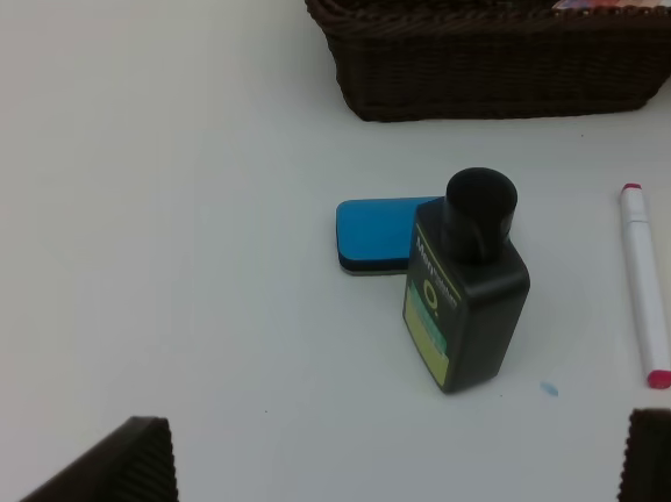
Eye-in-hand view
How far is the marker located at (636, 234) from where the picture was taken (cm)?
I'd estimate 46.2 centimetres.
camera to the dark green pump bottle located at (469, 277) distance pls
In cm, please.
Somewhere near 32.5 centimetres.
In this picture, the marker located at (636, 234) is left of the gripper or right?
The answer is right.
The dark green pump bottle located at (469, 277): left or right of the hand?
Right.
